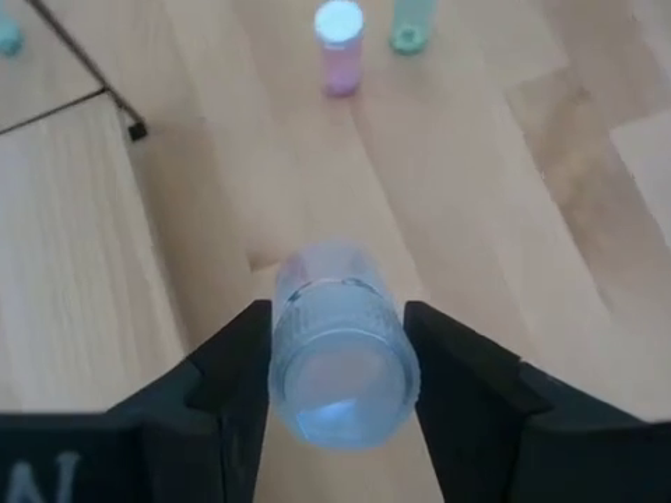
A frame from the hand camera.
From the lens, point (242, 316) is about 10.0 cm away.
In the comparison between point (122, 347) and point (635, 69), the closer to the camera is point (122, 347).
Going straight from point (448, 27) to point (315, 319) covers 29.0 cm.
Of the two, point (448, 27) and point (660, 313), the farther is point (448, 27).
